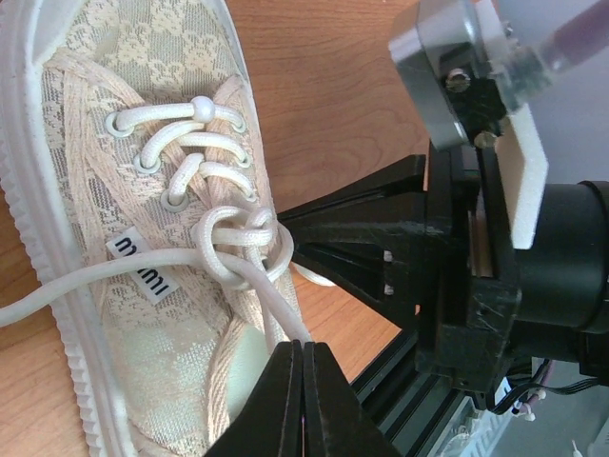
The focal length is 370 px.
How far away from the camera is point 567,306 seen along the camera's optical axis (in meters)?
0.131

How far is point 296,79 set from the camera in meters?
0.246

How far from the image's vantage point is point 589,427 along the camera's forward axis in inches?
20.93

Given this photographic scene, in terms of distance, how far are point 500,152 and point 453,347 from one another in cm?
6.8

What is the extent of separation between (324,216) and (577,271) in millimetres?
94

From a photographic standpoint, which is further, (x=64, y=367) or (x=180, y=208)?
(x=64, y=367)

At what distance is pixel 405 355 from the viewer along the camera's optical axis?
0.290 m

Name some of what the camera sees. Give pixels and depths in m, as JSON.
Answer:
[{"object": "shoe", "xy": [114, 191], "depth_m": 0.119}, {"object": "half-knot", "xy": [238, 240], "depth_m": 0.116}]

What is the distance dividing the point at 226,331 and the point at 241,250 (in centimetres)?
2.6

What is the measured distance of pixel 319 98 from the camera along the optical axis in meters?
0.258

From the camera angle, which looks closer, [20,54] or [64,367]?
[20,54]

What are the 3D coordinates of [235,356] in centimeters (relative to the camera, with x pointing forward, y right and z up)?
(11.9, -2.1, -4.1)

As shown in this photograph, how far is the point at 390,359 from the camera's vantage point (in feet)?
0.912

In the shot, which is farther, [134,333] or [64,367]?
[64,367]

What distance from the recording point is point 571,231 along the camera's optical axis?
12.8cm

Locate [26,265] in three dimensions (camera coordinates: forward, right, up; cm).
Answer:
(14.3, -10.7, -1.3)

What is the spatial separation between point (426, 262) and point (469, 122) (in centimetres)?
5.4

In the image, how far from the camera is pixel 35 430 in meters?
0.140
